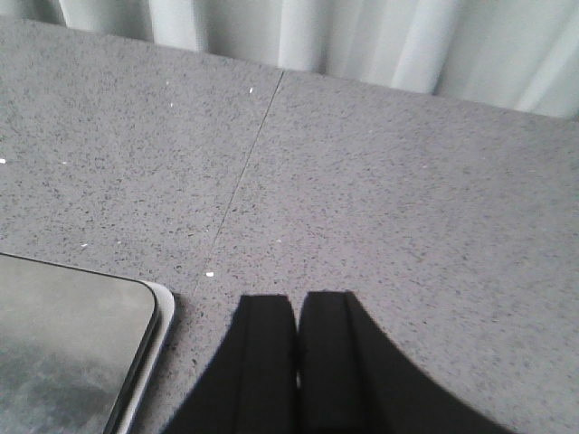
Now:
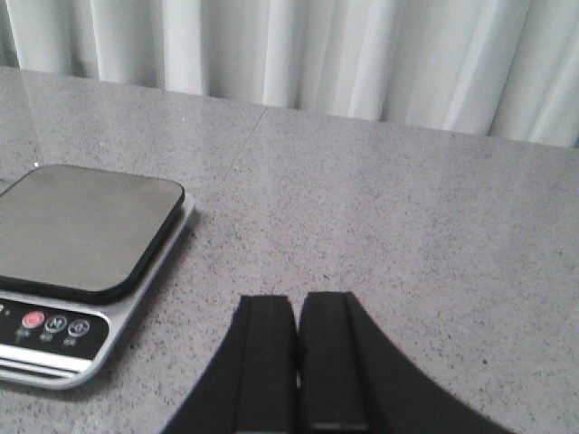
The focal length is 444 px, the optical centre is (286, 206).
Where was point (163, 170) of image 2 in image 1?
[140, 212]
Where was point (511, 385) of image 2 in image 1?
out of view
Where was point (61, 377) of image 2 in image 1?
out of view
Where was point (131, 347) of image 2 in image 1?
out of view
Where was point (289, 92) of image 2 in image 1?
[312, 52]
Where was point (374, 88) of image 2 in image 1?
[429, 53]
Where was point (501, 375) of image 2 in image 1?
out of view
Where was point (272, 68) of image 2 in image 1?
[291, 21]
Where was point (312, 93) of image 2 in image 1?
[344, 52]
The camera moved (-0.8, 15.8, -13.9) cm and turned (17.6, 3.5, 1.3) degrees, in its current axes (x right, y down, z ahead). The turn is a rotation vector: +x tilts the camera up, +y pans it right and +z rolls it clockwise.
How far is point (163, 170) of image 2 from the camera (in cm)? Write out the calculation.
Same point in image 1: (140, 212)
Lens distortion: small
Without the rotation = (140, 212) rotated by (-17.6, -3.5, -1.3) degrees = (102, 359)
Disparity in y = 359 - 170 = 189 px
Pixels from centre = 359 - 206 = 153 px
Depth = (focal length * move down - pixels from centre * move ahead) / disparity = (444 * 15.8 - 153 * (-13.9)) / 189 = (7015.2 - (-2126.7)) / 189 = 9141.9 / 189 = 48.4 cm
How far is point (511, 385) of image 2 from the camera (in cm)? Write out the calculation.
Same point in image 1: out of view, so can't triangulate
Depth ~ 29.4 cm
